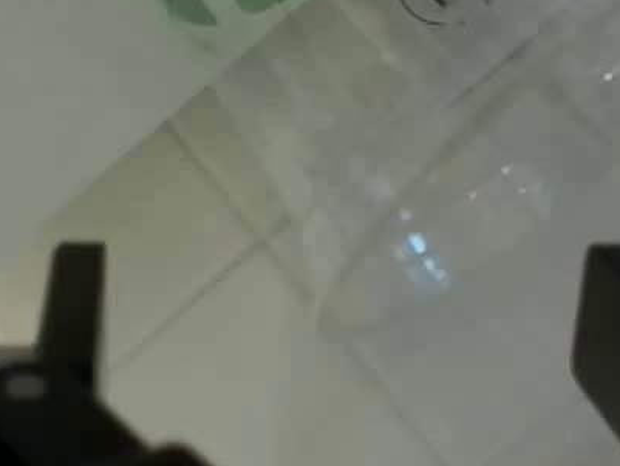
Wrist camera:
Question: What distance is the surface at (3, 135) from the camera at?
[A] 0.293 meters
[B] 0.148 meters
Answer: A

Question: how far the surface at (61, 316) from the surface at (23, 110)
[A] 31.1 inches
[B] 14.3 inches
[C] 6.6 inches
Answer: C

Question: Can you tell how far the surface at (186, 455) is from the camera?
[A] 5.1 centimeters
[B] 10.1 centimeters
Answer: B

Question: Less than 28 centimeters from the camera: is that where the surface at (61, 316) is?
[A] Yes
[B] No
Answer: A

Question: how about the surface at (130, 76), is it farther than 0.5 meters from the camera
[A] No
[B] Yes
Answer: A

